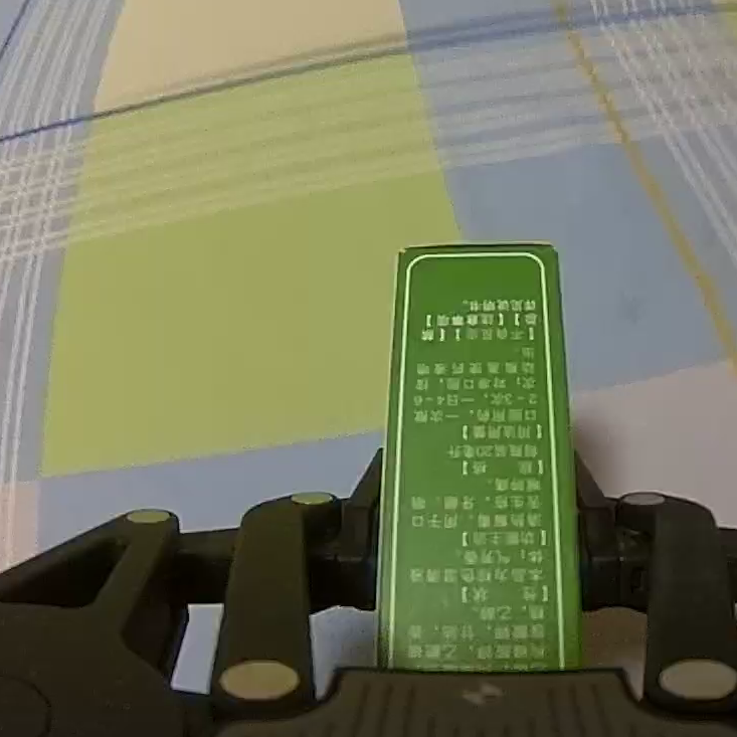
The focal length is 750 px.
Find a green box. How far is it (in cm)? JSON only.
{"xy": [477, 504], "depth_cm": 10.3}
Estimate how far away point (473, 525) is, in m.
0.101
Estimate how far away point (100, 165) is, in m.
0.278
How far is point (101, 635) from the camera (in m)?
0.062
